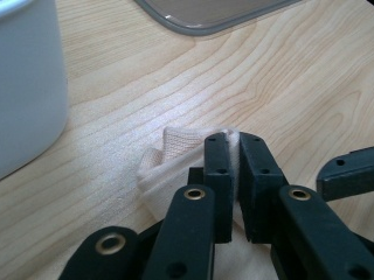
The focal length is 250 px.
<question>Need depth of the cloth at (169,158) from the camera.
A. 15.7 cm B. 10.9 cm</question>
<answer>B</answer>
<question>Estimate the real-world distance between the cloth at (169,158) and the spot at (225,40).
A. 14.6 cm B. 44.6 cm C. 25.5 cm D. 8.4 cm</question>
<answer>A</answer>
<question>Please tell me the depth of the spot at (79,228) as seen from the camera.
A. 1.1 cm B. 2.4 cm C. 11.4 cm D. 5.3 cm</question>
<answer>C</answer>
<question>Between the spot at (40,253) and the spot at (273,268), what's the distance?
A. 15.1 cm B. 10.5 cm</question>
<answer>B</answer>
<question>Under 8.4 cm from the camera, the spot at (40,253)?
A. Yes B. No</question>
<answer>B</answer>
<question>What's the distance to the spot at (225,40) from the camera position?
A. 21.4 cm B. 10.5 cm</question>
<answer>A</answer>
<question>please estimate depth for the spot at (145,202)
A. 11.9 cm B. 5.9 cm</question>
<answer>A</answer>
